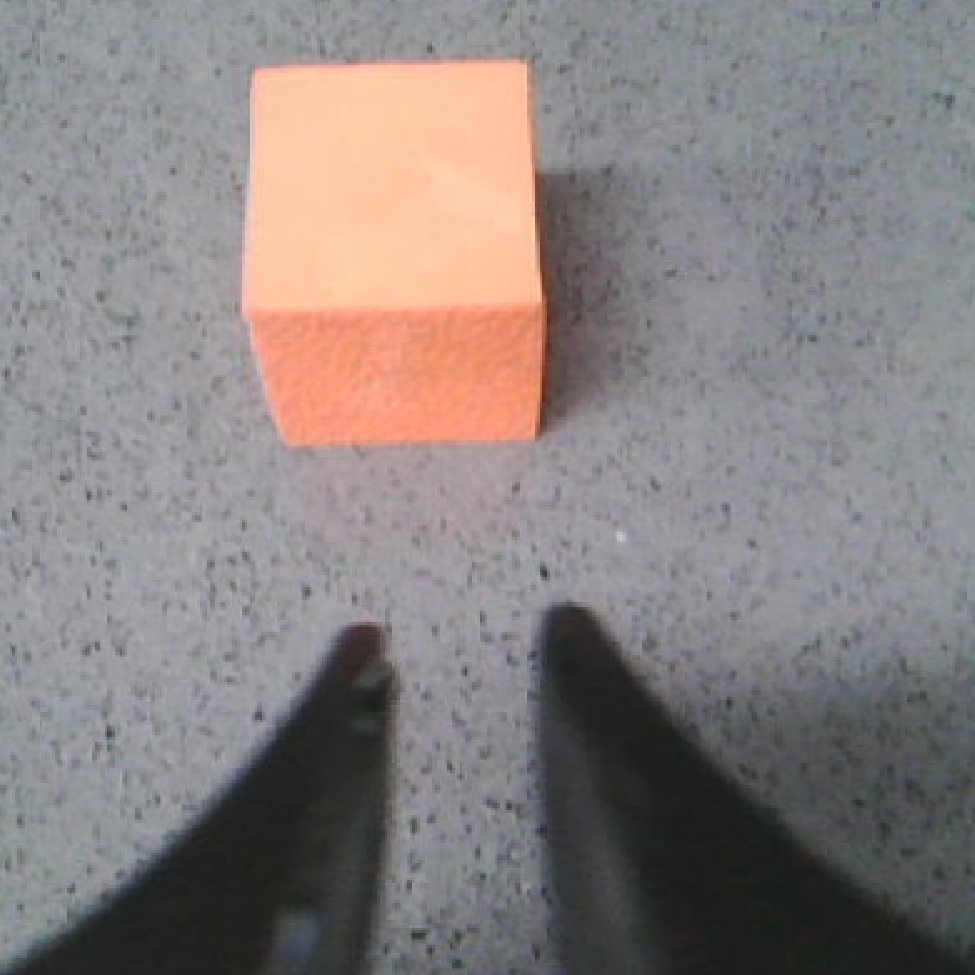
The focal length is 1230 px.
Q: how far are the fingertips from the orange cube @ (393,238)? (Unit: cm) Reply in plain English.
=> My estimate: 13.9cm.
